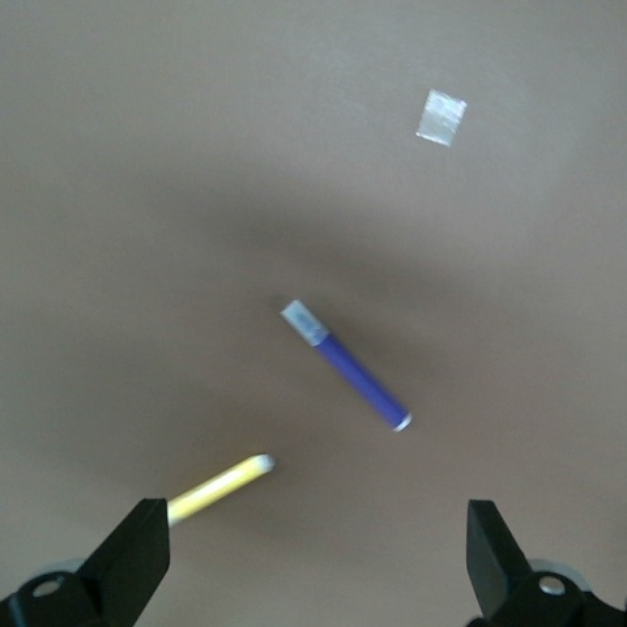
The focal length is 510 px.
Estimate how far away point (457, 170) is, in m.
0.348
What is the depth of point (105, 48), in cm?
33.3
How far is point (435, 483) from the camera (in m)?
0.431
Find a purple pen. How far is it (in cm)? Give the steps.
Position in the image: (301, 319)
Endpoints: (288, 305), (405, 425)
Size in pixels = √((405 - 288)² + (425 - 305)²) = 168 px
Physical size ≈ 13.4 cm
Depth = focal length · physical size / size in pixels = 510 · 13.4 / 168 = 40.7 cm
